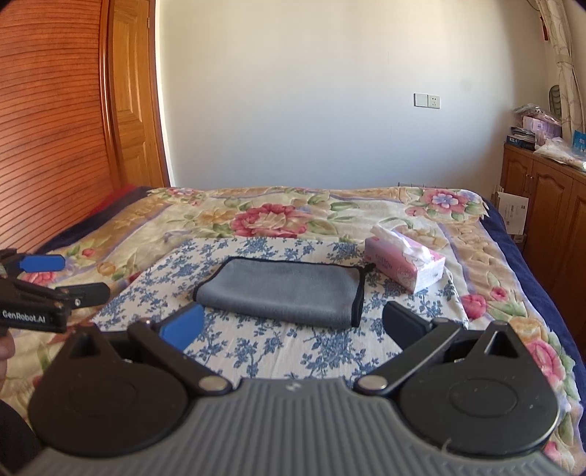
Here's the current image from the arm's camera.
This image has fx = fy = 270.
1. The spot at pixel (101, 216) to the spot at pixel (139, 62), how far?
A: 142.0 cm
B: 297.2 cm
A
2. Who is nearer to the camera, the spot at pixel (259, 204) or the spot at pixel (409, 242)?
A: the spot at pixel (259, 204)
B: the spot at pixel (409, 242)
B
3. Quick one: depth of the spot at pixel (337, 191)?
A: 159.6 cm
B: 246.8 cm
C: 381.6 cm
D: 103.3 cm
D
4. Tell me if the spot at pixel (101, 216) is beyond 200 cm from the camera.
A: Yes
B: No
B
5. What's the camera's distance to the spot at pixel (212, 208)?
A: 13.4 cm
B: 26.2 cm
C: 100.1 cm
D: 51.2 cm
C
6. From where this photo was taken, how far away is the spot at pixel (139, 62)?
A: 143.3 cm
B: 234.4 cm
A
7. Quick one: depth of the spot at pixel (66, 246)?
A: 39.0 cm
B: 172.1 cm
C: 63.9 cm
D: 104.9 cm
C
